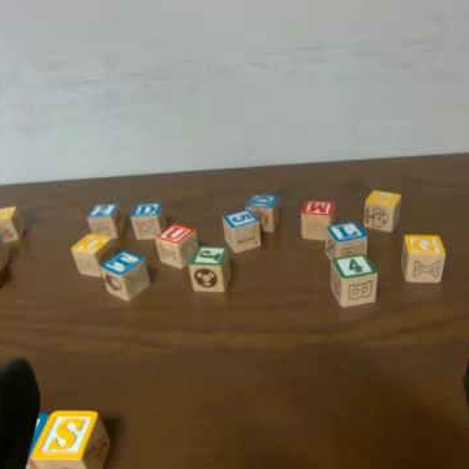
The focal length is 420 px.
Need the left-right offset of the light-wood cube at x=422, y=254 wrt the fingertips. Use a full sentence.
To line the gripper up with the light-wood cube at x=422, y=254, it needs to move 15.2 centimetres to the right.
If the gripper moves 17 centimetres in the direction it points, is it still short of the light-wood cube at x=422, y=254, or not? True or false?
true
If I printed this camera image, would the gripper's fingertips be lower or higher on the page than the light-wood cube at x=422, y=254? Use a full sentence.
The gripper's fingertips are lower in the camera image.
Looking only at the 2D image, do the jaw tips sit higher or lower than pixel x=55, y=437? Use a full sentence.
The jaw tips are higher in the 2D image.
